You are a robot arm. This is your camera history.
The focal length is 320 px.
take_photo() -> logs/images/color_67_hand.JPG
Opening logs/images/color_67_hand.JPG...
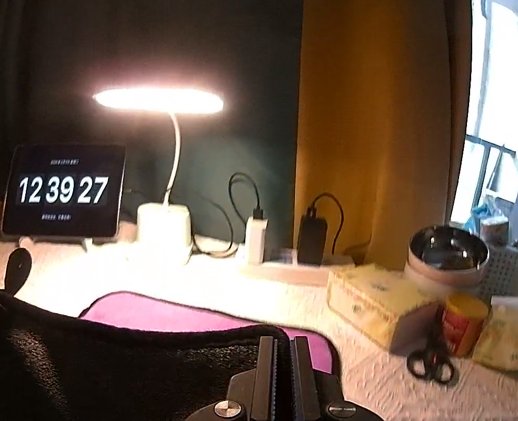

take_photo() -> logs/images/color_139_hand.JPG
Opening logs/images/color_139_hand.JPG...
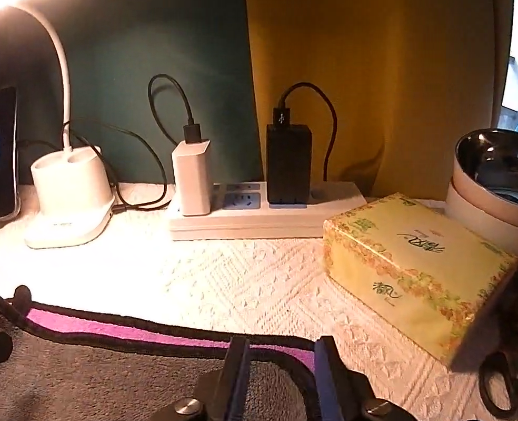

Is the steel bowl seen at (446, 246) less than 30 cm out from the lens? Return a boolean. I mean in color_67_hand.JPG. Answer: False
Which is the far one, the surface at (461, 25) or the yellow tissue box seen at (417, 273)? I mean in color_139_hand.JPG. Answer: The surface at (461, 25)
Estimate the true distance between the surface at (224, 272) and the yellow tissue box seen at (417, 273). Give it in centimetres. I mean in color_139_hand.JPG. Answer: 14.5 cm
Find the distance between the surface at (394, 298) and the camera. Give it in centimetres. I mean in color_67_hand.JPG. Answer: 34.4 cm
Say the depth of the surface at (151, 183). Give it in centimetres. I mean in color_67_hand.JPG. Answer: 57.9 cm
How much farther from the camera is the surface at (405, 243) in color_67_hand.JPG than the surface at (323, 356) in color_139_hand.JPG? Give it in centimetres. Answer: 38.7 cm
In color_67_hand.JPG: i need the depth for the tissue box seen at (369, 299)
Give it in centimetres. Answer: 34.6 cm
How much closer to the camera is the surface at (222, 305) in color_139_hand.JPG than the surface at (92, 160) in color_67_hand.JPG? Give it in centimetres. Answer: 32.3 cm
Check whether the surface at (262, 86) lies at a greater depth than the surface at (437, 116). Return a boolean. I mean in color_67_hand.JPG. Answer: True
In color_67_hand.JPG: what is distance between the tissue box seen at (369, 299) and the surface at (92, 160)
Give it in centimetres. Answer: 51.6 cm
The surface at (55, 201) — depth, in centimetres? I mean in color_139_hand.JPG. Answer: 30.7 cm
